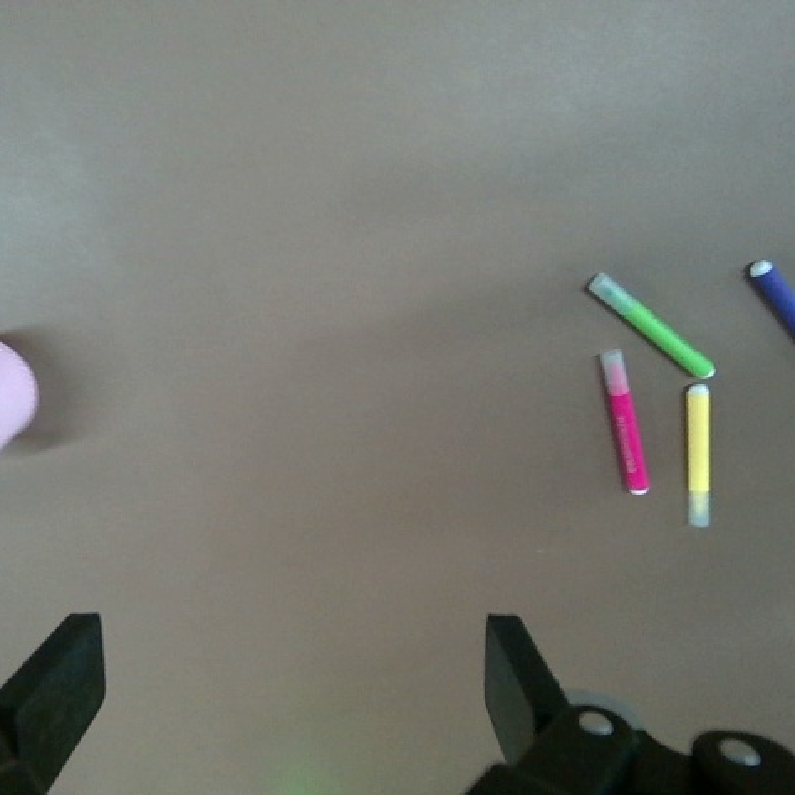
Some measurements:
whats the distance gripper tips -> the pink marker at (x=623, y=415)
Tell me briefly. Straight-line range from the fingertips to the pink marker at (x=623, y=415): 44.9 cm.
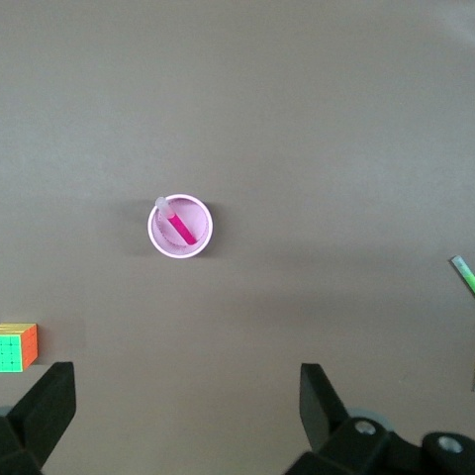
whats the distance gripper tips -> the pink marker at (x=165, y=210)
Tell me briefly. Straight-line range from the fingertips to the pink marker at (x=165, y=210): 39.3 cm.
